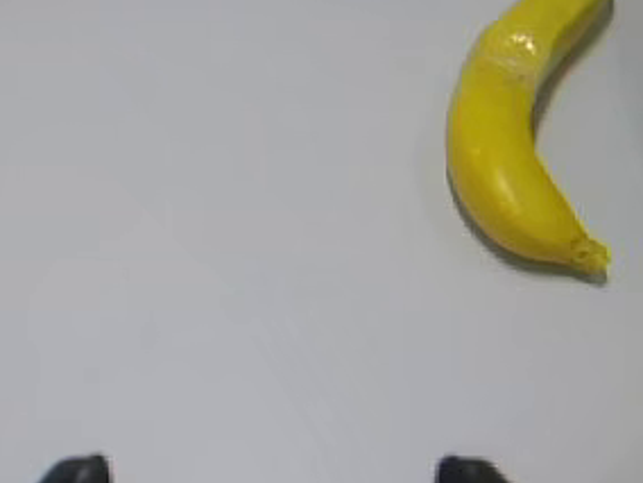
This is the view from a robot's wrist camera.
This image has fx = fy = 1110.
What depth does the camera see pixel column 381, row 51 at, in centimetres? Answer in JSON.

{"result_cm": 55.7}

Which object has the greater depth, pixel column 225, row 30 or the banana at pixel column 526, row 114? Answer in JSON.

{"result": "pixel column 225, row 30"}

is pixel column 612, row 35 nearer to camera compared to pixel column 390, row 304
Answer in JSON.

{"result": false}

